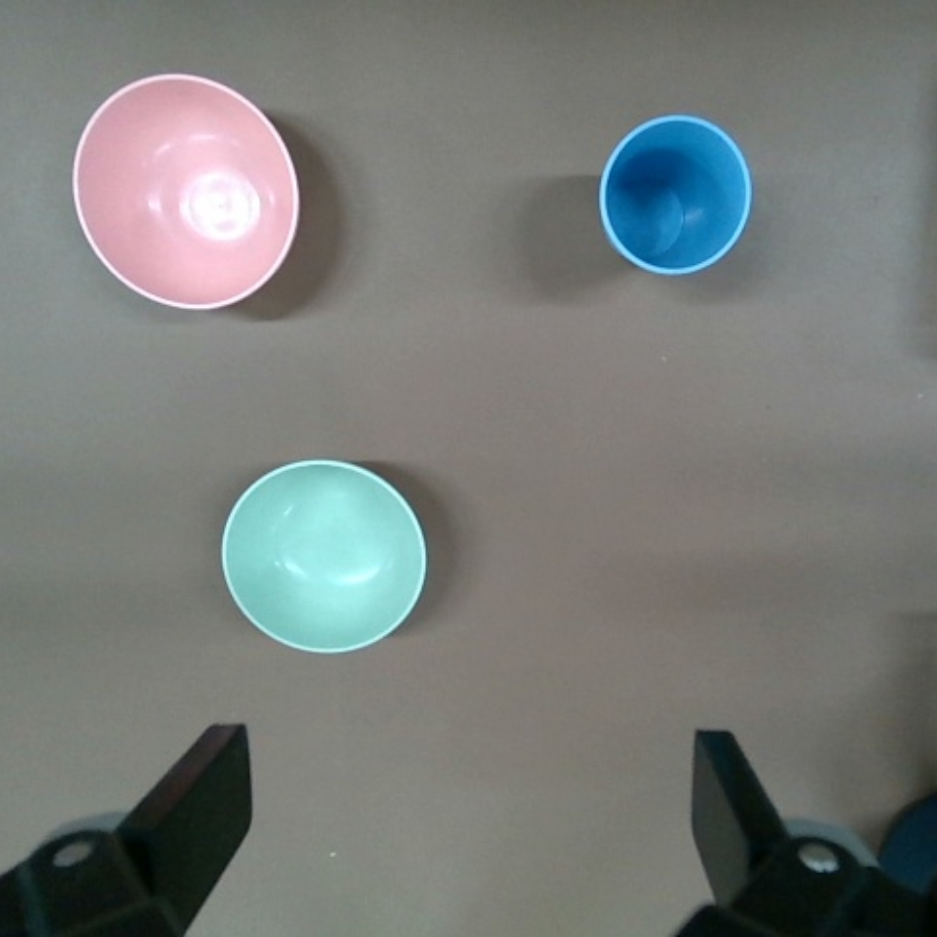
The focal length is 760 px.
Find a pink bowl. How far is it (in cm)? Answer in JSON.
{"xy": [182, 174], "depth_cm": 48.7}
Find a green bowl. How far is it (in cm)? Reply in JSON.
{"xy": [325, 557], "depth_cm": 55.2}
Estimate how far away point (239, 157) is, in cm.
48.3
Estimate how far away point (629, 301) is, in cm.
52.2
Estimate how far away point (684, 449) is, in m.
0.55
